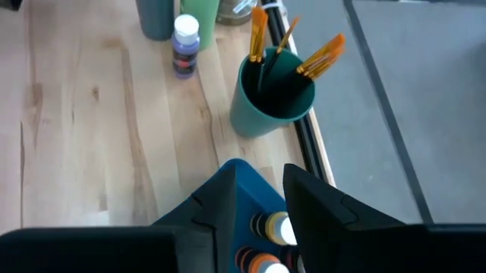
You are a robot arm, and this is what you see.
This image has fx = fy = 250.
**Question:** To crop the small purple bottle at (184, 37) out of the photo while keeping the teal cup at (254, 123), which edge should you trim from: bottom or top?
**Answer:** top

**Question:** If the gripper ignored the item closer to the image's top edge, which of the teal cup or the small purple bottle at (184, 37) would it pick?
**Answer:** the teal cup

